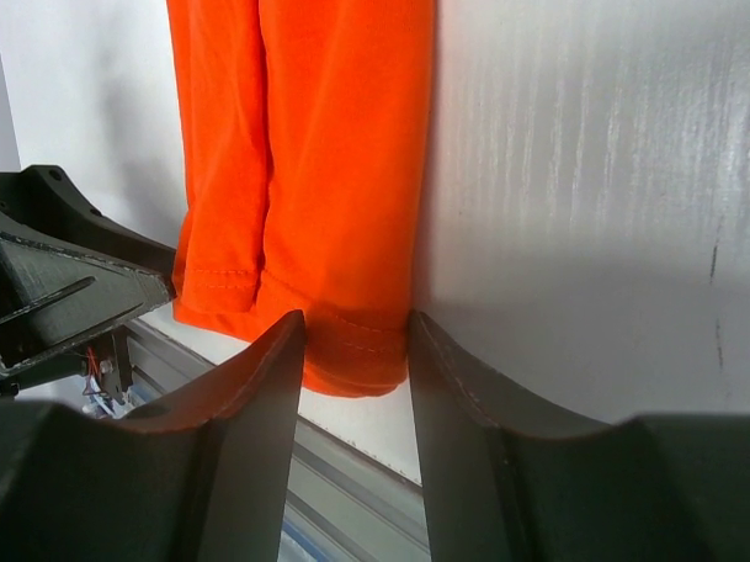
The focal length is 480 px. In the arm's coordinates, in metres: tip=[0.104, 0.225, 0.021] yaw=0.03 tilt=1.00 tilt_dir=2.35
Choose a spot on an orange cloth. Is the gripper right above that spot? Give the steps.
Orange cloth: pixel (302, 65)
Spot straight below the gripper: (363, 317)
Gap right in the image: about -0.037 m
Gap up in the image: about 0.081 m
Image right, in the arm's axes = (cos(yaw), sin(yaw)) = (cos(0.03), sin(0.03)) = (1.000, 0.030)
Image up, in the arm's axes = (-sin(yaw), cos(yaw)) = (-0.030, 1.000)
Move = gap right * image right + gap up * image up = -0.037 * (1.000, 0.030) + 0.081 * (-0.030, 1.000) = (-0.039, 0.080) m
Target = tip + move = (0.104, 0.225) + (-0.039, 0.080) = (0.065, 0.305) m
Length of the move = sqrt((-0.039)^2 + 0.080^2) = 0.089 m
Lined up (within 0.02 m)? 0.089 >= 0.02, so no
